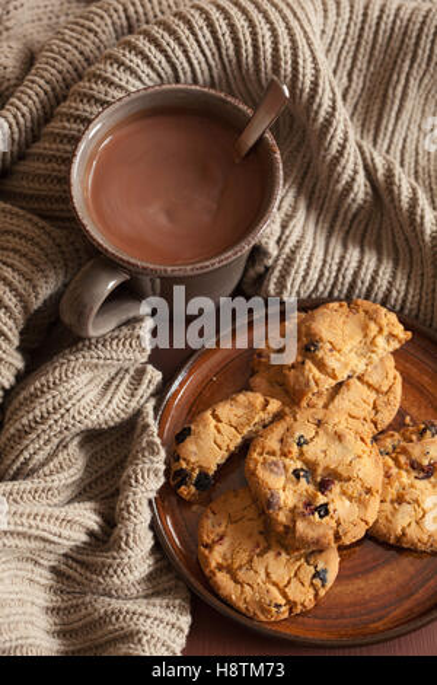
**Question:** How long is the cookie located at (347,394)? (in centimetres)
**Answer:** 6.9

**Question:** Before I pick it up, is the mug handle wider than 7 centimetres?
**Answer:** no

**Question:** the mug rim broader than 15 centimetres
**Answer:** no

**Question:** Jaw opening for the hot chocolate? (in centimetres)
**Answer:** 7.8

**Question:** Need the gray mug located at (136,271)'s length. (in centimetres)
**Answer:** 12.1

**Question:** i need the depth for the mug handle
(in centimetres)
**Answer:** 53.2

